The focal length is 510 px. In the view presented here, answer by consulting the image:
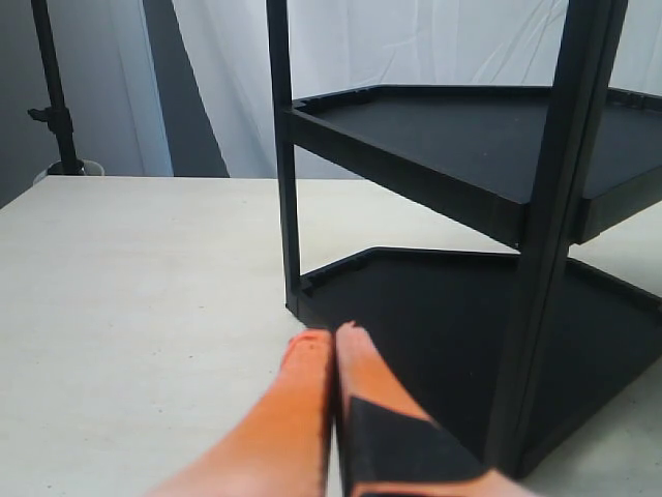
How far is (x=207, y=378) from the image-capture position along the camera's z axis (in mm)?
391

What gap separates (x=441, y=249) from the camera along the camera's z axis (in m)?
0.571

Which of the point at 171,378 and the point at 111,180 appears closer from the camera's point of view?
the point at 171,378

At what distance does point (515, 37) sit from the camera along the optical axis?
84.5 cm

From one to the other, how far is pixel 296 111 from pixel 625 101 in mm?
263

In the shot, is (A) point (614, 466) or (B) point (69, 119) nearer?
(A) point (614, 466)

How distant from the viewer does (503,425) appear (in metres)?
0.277

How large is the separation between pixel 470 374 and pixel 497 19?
661 mm

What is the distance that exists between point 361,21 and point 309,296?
1.917 ft

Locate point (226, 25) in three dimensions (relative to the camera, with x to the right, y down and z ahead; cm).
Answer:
(-17.8, -34.6, 88.6)

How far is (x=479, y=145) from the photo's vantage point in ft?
1.010

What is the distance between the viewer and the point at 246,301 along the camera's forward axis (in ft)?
1.574

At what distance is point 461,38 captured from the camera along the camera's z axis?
0.858 meters

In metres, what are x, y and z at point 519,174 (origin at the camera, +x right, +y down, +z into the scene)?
(0.097, -0.026, 0.261)

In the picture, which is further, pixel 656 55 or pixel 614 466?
pixel 656 55

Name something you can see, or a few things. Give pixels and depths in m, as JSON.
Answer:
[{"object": "stand", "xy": [56, 104], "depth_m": 0.834}]

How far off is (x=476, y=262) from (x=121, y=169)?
2.984 feet

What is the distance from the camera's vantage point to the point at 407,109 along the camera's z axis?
0.400 m
